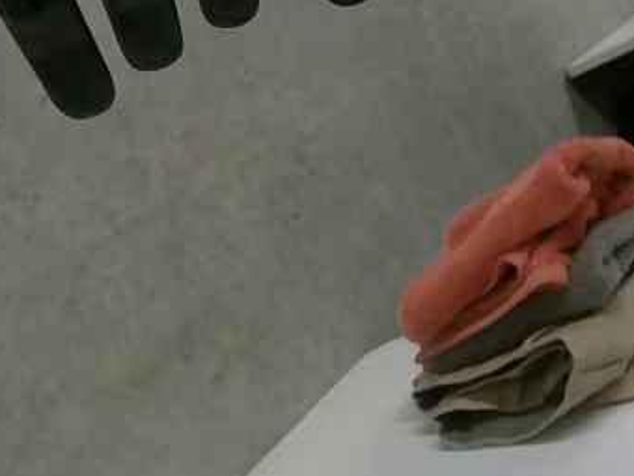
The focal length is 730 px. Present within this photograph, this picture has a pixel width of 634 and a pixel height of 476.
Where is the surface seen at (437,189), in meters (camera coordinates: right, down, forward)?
(0.201, -0.080, 1.214)

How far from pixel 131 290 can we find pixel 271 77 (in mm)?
384

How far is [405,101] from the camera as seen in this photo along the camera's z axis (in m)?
1.215

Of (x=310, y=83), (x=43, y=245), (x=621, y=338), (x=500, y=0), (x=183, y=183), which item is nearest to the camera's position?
(x=621, y=338)

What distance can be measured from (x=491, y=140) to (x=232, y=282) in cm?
70.0

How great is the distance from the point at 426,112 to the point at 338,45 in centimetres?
20.8

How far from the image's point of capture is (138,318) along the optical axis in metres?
0.780

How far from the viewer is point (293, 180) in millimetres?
992

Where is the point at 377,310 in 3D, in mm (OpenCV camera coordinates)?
(87, 104, 1035)

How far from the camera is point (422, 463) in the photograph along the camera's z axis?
0.609 meters

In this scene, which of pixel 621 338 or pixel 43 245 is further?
pixel 43 245

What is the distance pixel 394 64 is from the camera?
4.011 ft

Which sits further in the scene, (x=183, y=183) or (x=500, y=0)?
(x=500, y=0)

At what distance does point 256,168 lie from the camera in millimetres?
952

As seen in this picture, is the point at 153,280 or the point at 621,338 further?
the point at 153,280

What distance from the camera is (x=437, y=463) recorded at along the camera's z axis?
1.951 feet

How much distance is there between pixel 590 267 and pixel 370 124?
0.657 metres

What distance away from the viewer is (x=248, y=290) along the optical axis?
88.9cm

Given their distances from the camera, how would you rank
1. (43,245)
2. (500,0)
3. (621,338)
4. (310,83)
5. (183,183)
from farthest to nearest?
1. (500,0)
2. (310,83)
3. (183,183)
4. (43,245)
5. (621,338)

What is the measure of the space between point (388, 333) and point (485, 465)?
487mm

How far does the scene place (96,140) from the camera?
2.644 feet

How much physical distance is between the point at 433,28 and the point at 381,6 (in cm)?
14.0

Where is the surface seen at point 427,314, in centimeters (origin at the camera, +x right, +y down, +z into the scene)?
(9.2, 6.3, 59.6)
